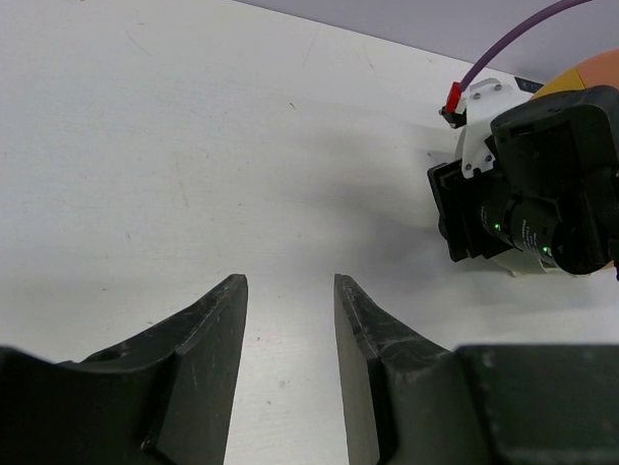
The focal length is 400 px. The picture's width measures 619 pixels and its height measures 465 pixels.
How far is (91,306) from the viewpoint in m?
0.320

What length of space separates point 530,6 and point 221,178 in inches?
22.24

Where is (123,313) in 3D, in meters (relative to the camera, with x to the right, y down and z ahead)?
(-0.155, 0.067, 0.327)

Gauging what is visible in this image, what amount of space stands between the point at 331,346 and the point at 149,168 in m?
0.249

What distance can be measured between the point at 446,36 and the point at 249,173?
1.454 feet

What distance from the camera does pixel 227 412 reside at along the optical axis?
0.385 feet

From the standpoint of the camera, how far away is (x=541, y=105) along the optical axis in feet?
0.854

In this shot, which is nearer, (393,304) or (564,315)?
(393,304)

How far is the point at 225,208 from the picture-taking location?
40.4cm

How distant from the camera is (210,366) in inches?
3.76

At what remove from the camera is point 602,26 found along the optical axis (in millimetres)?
685

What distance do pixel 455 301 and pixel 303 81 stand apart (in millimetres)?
337

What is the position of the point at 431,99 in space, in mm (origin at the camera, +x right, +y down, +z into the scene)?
(188, -206, 620)

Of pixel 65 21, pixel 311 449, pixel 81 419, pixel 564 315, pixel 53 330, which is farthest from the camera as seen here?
pixel 564 315

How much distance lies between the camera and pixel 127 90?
417 millimetres

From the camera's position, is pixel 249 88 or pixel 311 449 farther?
pixel 249 88

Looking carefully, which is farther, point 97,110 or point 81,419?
point 97,110

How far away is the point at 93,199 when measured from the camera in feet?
1.166

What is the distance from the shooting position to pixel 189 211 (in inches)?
15.27

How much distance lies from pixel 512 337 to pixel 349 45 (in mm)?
462

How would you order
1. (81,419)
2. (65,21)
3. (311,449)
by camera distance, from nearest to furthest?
(81,419) → (311,449) → (65,21)

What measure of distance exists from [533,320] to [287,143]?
38.0cm

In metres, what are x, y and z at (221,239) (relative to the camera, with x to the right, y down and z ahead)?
(-0.086, 0.007, 0.388)
